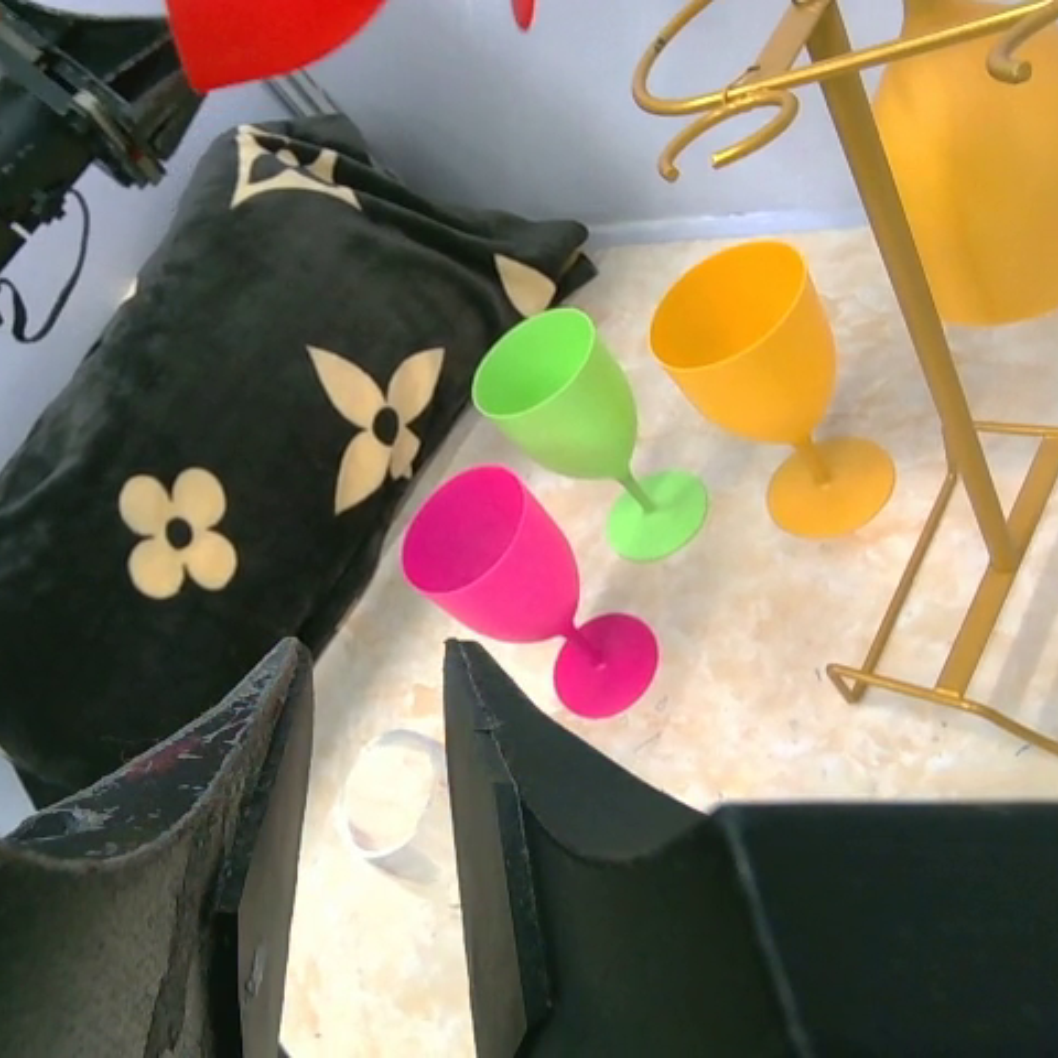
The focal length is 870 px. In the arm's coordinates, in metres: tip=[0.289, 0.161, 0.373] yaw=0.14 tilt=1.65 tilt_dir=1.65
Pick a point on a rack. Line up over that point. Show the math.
Rack: at (748, 93)
Going straight down, the gripper lands: below the picture
Error right in the picture ≈ 0.102 m
Error up in the picture ≈ 0.144 m
Picture right, in the arm's axes = (cos(yaw), sin(yaw)) = (cos(0.14), sin(0.14)) = (0.990, 0.140)
Picture up, in the arm's axes = (-sin(yaw), cos(yaw)) = (-0.140, 0.990)
Move = error right × picture right + error up × picture up = 0.102 × (0.990, 0.140) + 0.144 × (-0.140, 0.990) = (0.081, 0.157) m
Target = tip + move = (0.289, 0.161) + (0.081, 0.157) = (0.370, 0.318) m
Length of the move = √(0.081² + 0.157²) = 0.177 m
Already lined up (within 0.02 m)? 0.177 ≥ 0.02, so no
